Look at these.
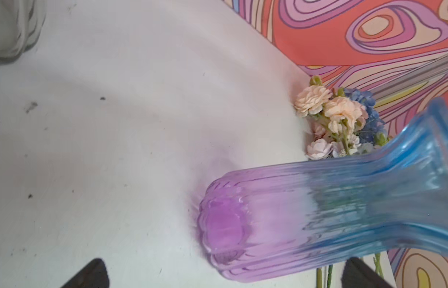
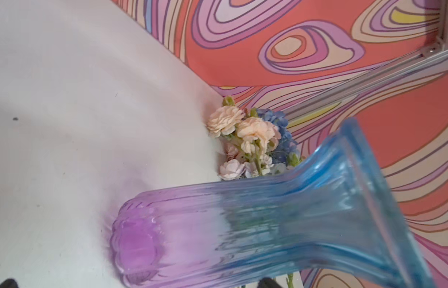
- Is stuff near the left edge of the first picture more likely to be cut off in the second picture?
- yes
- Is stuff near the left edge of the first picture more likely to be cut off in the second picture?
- yes
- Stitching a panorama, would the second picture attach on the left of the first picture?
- no
